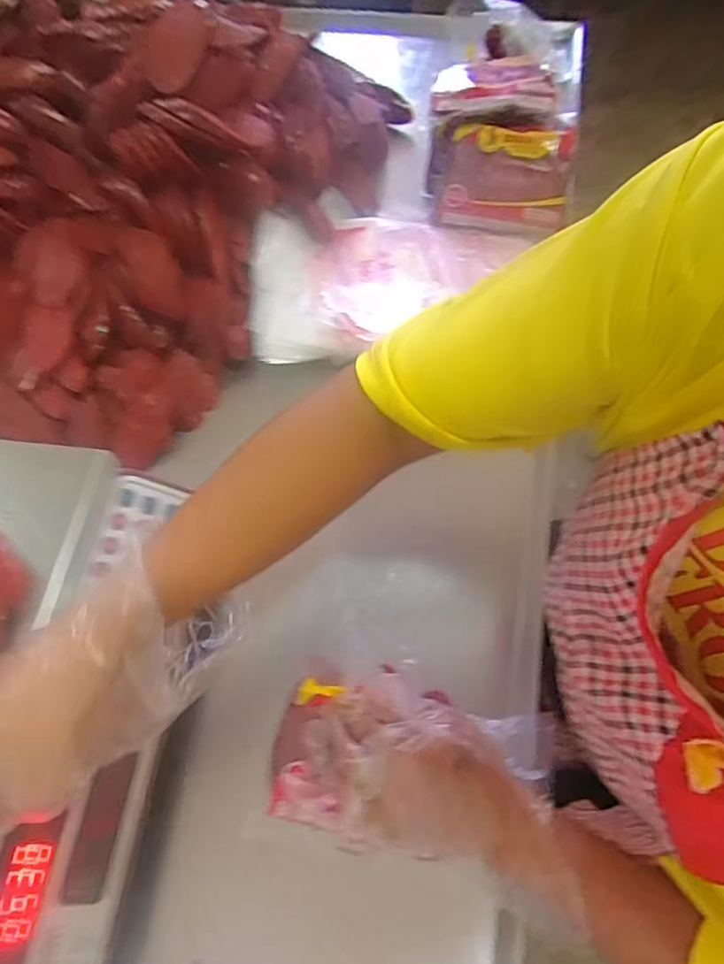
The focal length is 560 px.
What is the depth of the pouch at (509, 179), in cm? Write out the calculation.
Opposite edges: (428, 178), (570, 178)
True size ≈ 15.3 cm
Size in the image = 570 - 428 = 142 px
Distance from the camera = focal length × true size / size in the image = 560 × 15.3 / 142 = 60.3 cm
